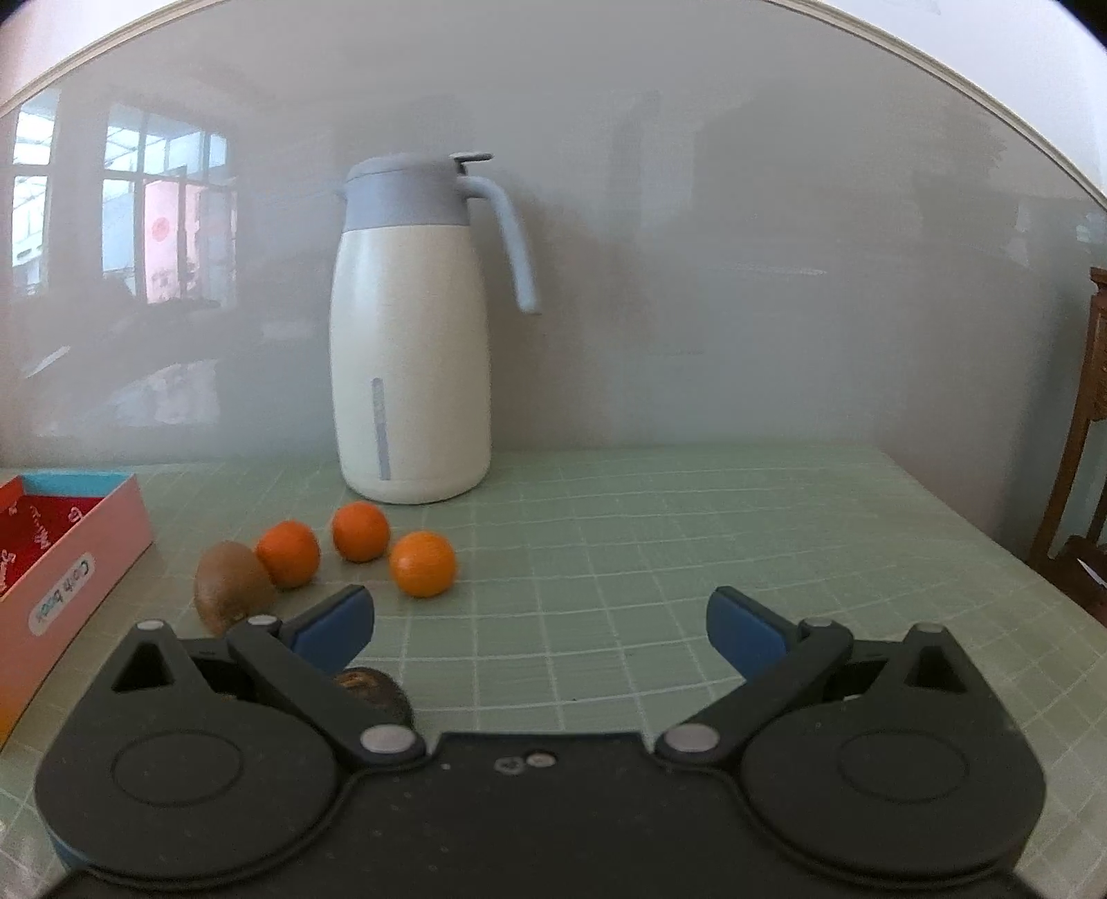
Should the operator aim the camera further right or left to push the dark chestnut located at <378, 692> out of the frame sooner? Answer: right
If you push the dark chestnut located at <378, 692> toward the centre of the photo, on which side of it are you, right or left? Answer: left
